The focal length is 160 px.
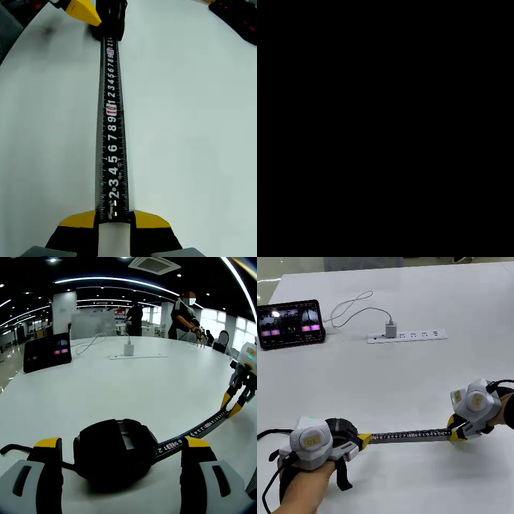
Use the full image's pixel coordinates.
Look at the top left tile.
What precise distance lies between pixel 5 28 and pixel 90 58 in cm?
25.4

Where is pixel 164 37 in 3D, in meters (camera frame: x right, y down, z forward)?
(0.063, -0.153, 0.236)

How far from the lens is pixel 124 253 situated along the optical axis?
10.8 cm

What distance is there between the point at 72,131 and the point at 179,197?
122 mm

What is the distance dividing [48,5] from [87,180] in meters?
0.464

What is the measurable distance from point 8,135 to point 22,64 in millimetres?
123

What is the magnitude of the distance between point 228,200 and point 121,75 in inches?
7.53

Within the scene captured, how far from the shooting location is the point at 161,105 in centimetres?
17.5

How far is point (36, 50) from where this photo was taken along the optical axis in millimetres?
208

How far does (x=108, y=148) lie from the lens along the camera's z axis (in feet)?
0.430

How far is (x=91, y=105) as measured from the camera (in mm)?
167

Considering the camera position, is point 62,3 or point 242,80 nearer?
point 62,3

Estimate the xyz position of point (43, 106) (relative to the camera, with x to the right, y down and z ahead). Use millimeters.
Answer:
(-96, -26, 162)

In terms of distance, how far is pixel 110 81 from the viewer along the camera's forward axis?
0.546 ft

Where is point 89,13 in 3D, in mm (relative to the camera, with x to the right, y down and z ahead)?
(-43, -137, 150)

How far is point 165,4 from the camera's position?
1.042 feet

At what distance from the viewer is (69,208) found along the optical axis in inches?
4.77

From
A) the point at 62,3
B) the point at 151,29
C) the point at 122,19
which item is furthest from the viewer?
the point at 151,29

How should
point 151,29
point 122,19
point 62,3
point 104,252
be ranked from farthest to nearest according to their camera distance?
1. point 151,29
2. point 122,19
3. point 62,3
4. point 104,252

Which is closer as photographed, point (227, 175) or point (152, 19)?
point (227, 175)

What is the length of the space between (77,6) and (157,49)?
0.428 ft

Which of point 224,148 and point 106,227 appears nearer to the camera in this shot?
point 106,227

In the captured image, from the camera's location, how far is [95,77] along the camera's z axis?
0.185 m
